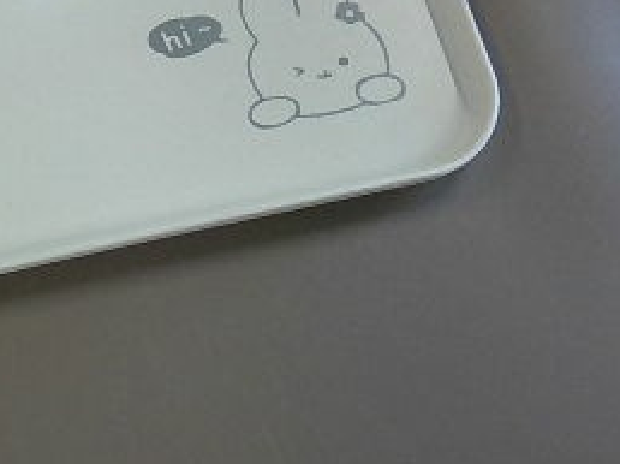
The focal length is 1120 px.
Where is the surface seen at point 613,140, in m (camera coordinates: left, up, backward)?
(-0.110, 0.033, -0.438)

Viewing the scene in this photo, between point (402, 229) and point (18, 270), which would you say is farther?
point (402, 229)

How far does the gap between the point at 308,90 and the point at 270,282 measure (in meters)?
0.076

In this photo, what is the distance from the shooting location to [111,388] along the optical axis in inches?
14.68

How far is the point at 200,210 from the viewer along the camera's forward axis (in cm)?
39.8

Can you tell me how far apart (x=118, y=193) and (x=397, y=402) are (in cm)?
12.1

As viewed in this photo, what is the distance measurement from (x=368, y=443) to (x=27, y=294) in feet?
0.417

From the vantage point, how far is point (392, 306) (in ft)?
1.314

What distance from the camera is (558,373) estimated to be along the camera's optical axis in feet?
1.323

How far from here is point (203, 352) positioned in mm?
383

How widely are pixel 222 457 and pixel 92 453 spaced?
0.043 meters

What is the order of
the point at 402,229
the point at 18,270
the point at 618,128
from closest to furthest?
the point at 18,270
the point at 402,229
the point at 618,128

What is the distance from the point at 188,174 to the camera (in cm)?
40.2

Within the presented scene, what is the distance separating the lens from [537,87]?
440 millimetres

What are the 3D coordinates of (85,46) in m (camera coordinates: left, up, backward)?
(0.083, 0.069, -0.412)

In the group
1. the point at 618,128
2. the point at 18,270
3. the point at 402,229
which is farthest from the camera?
the point at 618,128

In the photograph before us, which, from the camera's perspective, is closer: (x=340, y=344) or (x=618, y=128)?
(x=340, y=344)

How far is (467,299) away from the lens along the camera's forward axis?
1.334 feet

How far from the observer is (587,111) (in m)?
0.440

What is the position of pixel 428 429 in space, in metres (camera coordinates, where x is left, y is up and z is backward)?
(-0.040, -0.067, -0.388)

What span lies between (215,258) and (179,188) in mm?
29

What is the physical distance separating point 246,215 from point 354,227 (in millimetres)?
41
